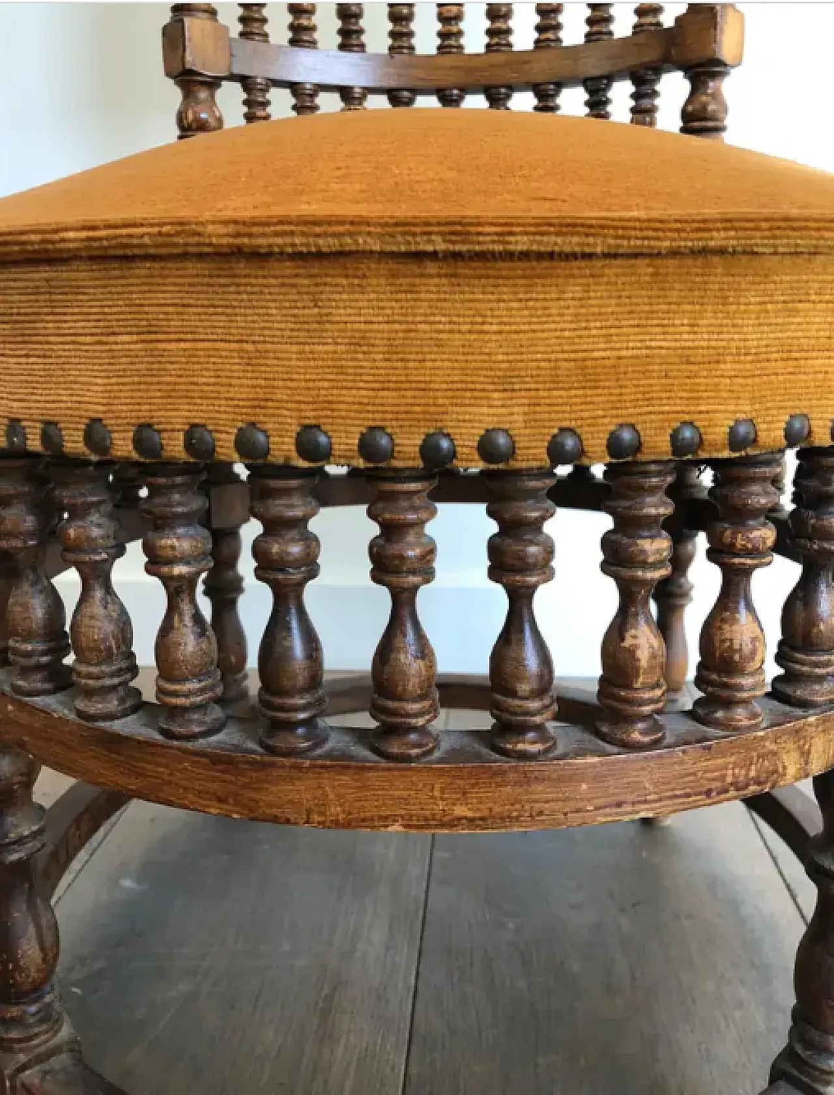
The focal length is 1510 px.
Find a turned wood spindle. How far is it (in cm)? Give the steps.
Location: (520, 625)
Edges: (520, 473), (520, 758)
Span in pixels = 758 - 473 = 285 px
Physical span ~ 11.0 cm
Distance = focal length * physical span / span in pixels = 1510 * 11.0 / 285 = 58.3 cm
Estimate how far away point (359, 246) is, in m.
0.521
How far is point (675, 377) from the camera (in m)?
0.550
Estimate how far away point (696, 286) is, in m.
0.539
